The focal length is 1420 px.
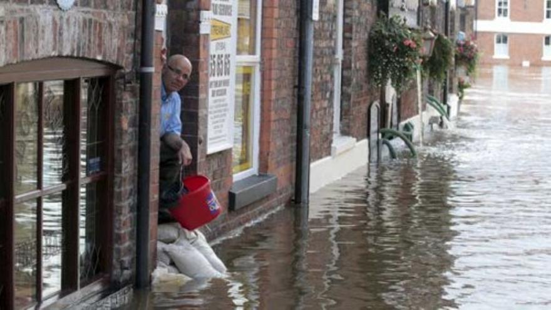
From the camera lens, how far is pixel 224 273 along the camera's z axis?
1015 cm

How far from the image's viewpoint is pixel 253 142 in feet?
43.1

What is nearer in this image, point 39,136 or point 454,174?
point 39,136

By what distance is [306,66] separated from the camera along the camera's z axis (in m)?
14.0

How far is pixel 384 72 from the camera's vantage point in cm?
1922

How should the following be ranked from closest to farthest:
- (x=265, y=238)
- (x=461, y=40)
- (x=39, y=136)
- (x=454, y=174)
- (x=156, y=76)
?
1. (x=39, y=136)
2. (x=156, y=76)
3. (x=265, y=238)
4. (x=454, y=174)
5. (x=461, y=40)

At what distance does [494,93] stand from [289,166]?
28.7 m

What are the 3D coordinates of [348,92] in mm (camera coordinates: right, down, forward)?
(911, -782, 17734)

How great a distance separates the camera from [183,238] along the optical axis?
996 cm

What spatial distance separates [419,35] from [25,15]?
13462mm

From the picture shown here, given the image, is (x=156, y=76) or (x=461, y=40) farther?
(x=461, y=40)

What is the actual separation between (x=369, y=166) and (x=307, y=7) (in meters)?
5.16

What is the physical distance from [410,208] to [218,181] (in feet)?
10.7

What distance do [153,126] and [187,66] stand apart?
33.5 inches

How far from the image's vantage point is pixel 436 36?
23578 mm

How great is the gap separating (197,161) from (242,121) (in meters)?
2.08

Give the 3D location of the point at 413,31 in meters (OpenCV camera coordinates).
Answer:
(2.03, -1.82, 20.83)

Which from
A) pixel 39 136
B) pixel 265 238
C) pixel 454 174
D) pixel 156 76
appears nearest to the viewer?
pixel 39 136

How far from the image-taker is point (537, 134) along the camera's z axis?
26.0 m

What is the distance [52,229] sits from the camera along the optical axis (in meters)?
8.17

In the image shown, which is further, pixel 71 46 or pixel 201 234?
pixel 201 234

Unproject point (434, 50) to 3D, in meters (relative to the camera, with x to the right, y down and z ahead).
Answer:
(2.64, -1.73, 23.50)

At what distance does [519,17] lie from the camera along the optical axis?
74812 mm
